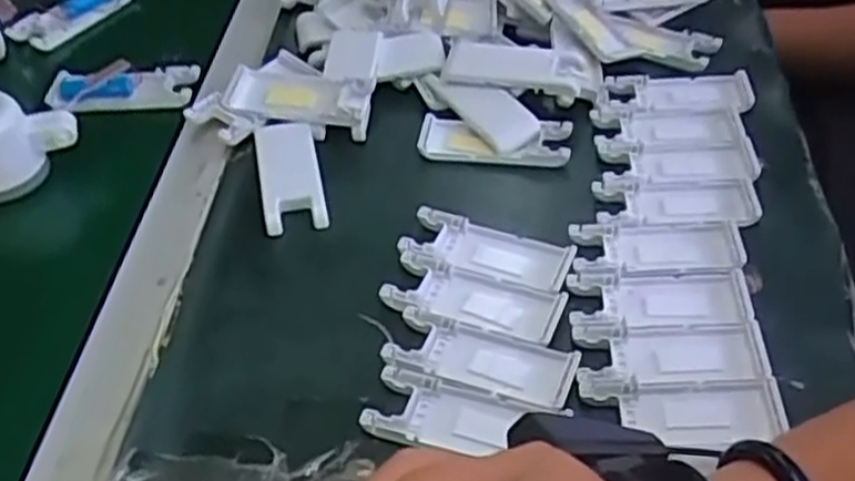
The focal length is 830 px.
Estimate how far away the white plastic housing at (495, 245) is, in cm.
51.3
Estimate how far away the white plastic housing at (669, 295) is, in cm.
48.6
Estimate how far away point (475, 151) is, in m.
0.58
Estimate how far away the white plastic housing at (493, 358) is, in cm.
46.2
